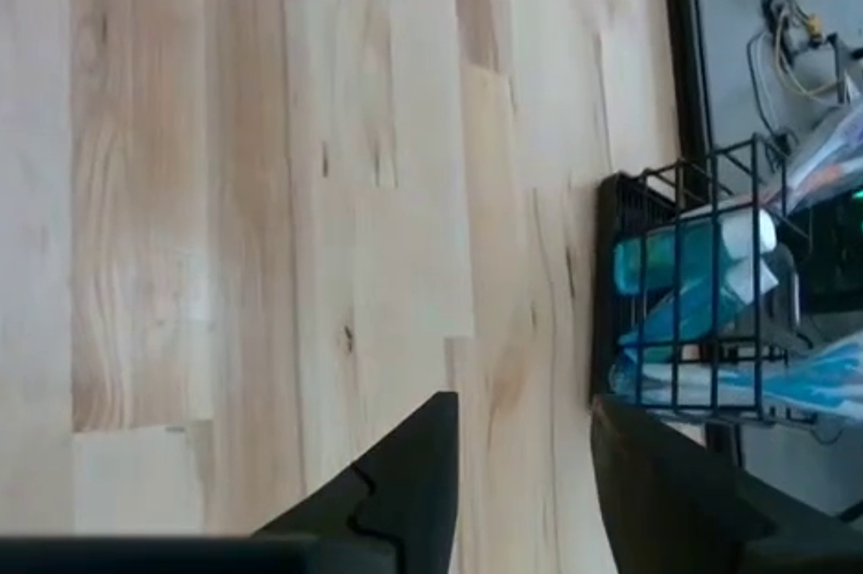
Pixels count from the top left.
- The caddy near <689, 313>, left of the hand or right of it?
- It's right for the caddy near <689, 313>.
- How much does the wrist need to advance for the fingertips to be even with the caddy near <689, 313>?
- Approximately 218 millimeters.
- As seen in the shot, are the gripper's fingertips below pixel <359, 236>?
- Yes.
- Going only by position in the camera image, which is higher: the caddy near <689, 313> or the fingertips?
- The caddy near <689, 313> is higher in the camera image.
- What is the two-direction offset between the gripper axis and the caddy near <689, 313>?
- The gripper should go 112 millimeters right and 62 millimeters down.
